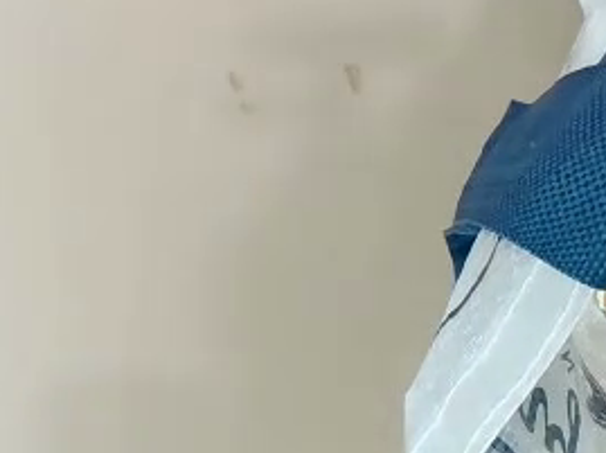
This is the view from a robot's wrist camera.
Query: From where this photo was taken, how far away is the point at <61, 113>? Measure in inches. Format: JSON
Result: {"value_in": 16.7}
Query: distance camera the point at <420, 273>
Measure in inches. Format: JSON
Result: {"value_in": 15.4}
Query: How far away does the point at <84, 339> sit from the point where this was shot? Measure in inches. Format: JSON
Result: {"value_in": 17.4}
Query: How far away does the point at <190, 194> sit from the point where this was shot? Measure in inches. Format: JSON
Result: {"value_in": 16.3}
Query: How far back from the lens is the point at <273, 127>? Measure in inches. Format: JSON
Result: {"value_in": 15.6}
